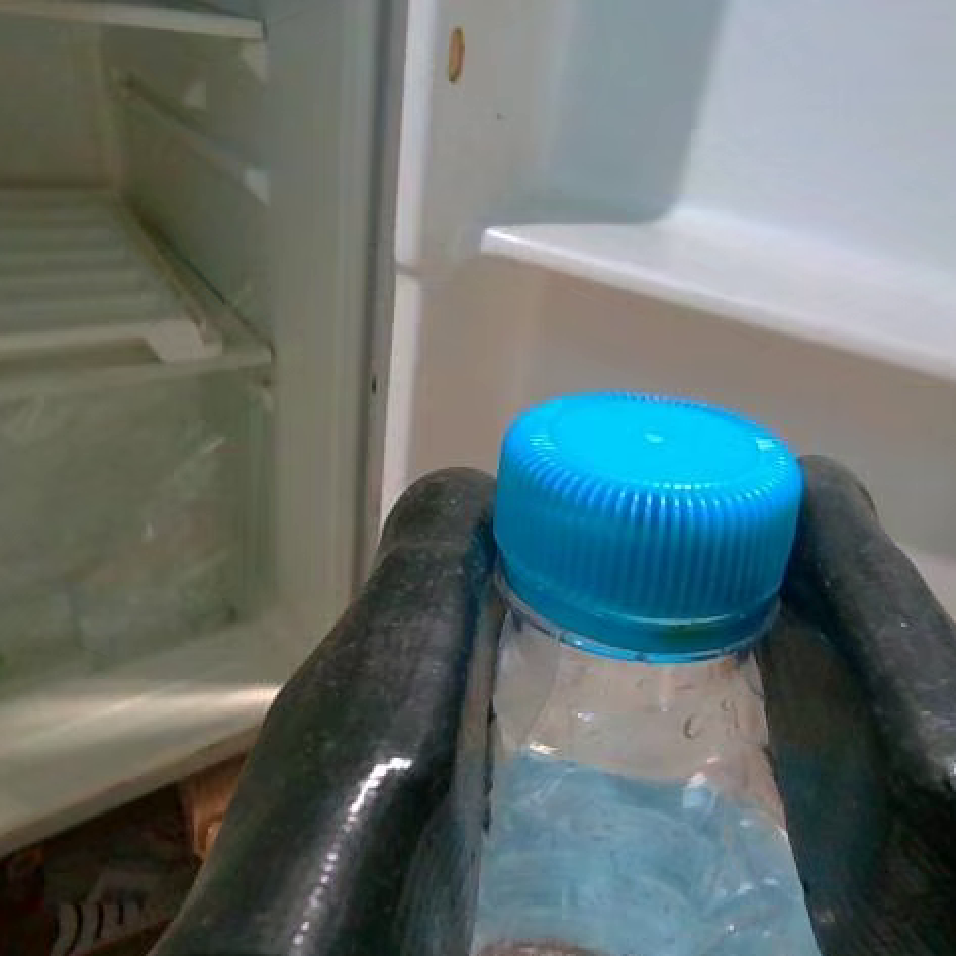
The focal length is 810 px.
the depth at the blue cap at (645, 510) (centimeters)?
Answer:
The range from the camera to the blue cap at (645, 510) is 6.8 cm.
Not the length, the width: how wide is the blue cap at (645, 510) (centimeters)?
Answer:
Width-wise, the blue cap at (645, 510) comes in at 2.8 cm.
